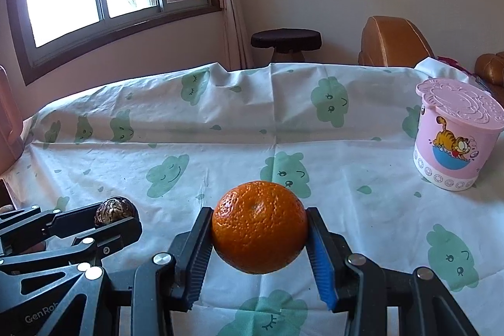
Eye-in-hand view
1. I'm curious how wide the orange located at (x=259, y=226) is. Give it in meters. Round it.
Probably around 0.04m.
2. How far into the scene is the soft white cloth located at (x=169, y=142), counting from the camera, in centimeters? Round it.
Around 29cm.
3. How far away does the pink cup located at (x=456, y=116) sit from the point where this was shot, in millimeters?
About 143mm from the camera.
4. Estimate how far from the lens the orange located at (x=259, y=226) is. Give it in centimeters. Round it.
The camera is 9cm from the orange located at (x=259, y=226).
